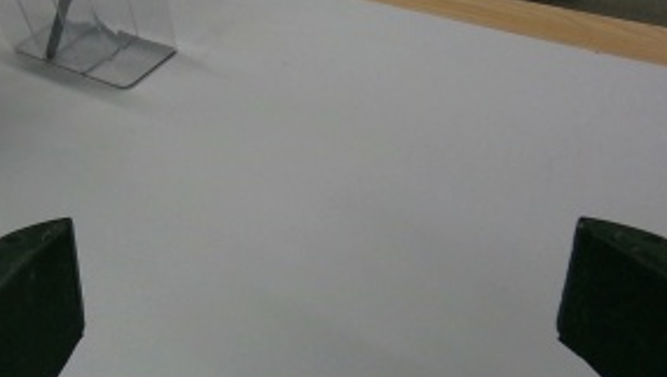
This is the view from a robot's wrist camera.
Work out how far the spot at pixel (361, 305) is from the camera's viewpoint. Roughly 22.5 centimetres from the viewpoint.
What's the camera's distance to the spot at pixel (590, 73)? Close to 35.2 centimetres.
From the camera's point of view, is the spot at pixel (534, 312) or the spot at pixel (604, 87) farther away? My answer is the spot at pixel (604, 87).
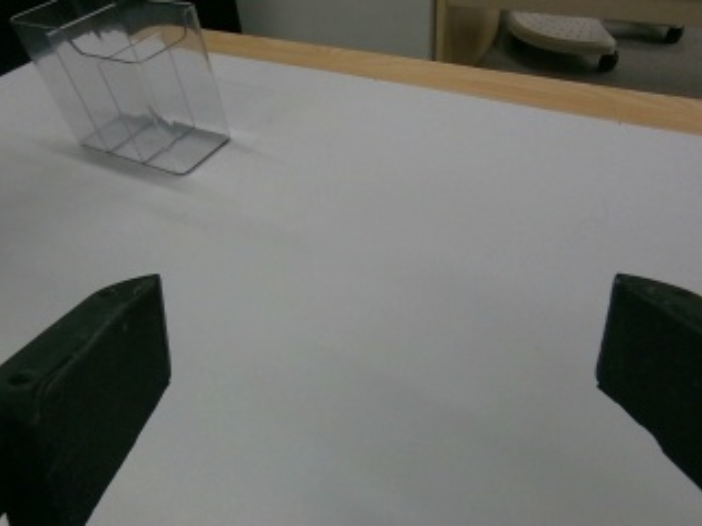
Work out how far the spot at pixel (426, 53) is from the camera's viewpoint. Roughly 147.2 centimetres from the viewpoint.
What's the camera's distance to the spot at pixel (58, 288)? Close to 27.6 centimetres.
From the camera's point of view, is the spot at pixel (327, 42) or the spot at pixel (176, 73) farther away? My answer is the spot at pixel (327, 42).
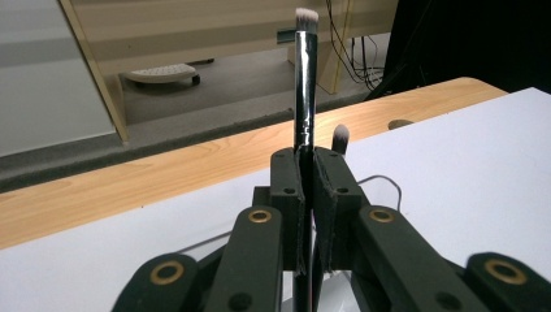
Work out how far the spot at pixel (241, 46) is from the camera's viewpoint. Roughly 131.9 centimetres from the viewpoint.
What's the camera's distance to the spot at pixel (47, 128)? Close to 112.1 centimetres.
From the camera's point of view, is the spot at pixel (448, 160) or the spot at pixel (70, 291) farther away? My answer is the spot at pixel (448, 160).
